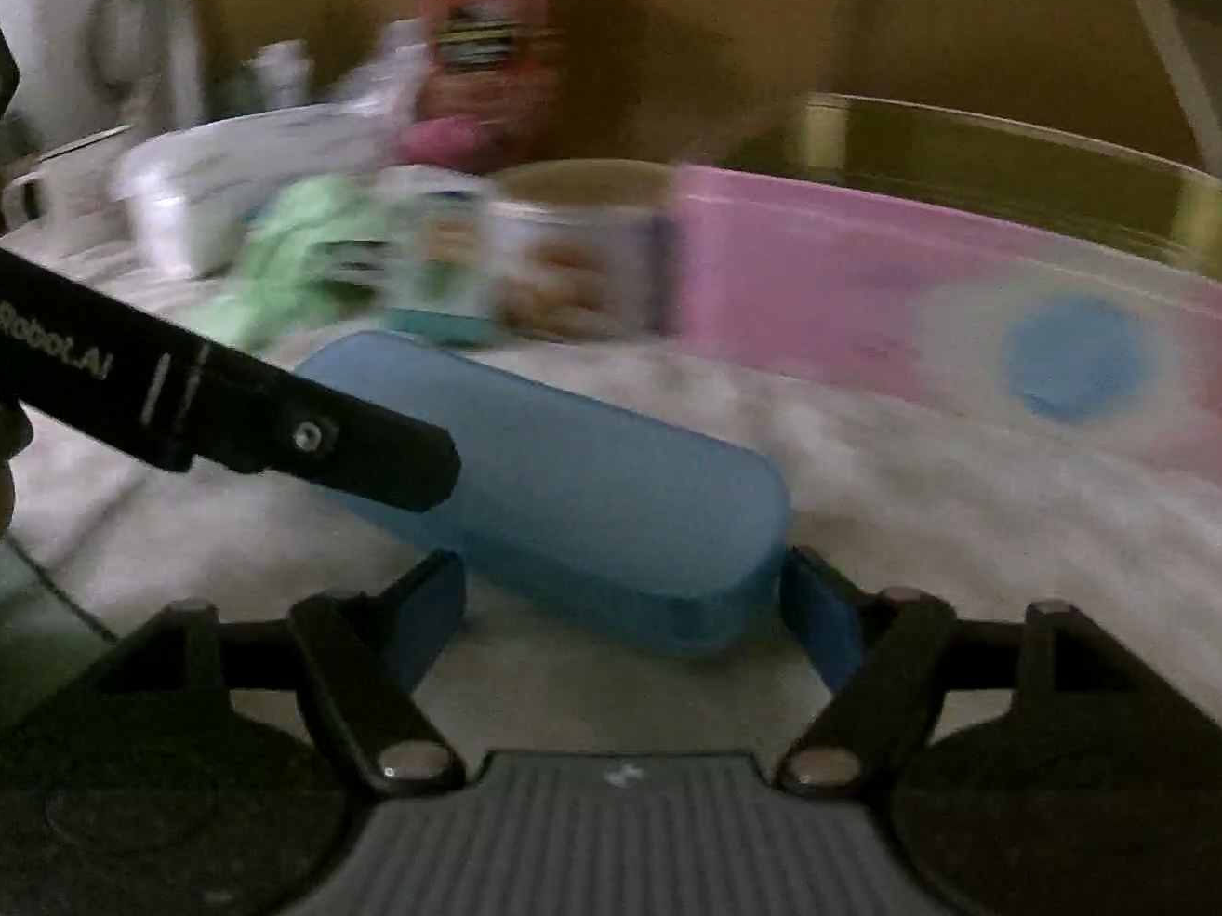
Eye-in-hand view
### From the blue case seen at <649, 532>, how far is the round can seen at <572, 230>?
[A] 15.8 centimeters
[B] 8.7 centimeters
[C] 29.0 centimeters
A

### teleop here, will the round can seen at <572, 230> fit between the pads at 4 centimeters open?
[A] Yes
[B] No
B

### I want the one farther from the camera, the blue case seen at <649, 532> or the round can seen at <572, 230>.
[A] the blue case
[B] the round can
B

